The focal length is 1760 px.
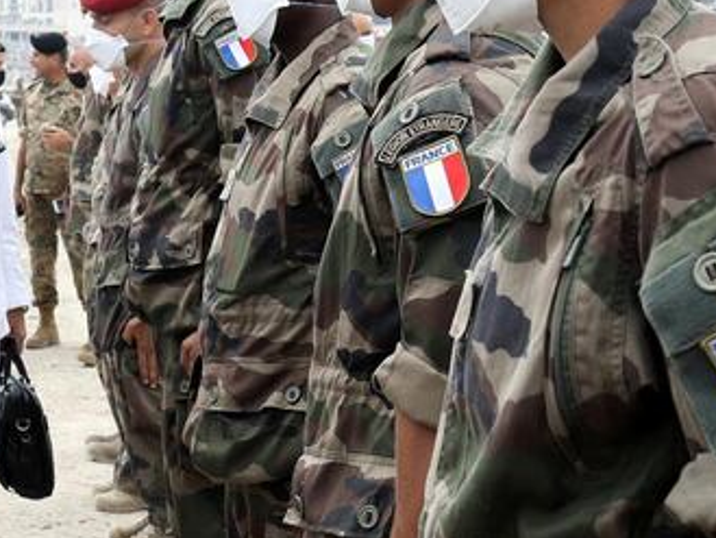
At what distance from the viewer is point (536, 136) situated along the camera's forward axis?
1978mm

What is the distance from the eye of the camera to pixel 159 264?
206 inches

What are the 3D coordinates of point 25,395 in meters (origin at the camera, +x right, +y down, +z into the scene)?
(-0.99, 0.38, 5.29)

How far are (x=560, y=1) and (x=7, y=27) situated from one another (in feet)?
198

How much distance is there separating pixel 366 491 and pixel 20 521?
15.9 ft

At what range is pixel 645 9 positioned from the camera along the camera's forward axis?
2.00 m

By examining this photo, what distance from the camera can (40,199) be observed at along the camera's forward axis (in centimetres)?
1240

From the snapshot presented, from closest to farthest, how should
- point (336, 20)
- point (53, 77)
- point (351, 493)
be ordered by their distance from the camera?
1. point (351, 493)
2. point (336, 20)
3. point (53, 77)

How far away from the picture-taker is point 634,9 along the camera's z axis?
2.00m

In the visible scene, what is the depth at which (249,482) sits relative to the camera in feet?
12.9

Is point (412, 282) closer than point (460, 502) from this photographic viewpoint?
No

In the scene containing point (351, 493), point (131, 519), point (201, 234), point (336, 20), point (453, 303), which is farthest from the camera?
point (131, 519)

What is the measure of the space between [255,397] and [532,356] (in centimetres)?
210

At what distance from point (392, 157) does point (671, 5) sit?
96 centimetres

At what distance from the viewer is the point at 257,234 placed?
12.7ft

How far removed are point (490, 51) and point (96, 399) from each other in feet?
24.9

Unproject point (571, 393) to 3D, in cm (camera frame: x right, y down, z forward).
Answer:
(22, 13, 186)

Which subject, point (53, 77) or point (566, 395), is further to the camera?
point (53, 77)

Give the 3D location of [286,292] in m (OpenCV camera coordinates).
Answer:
(-0.16, 0.05, 3.90)

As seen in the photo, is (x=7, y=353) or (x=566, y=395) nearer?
(x=566, y=395)

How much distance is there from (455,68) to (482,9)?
0.70 m

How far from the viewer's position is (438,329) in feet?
8.86

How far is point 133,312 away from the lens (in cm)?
562
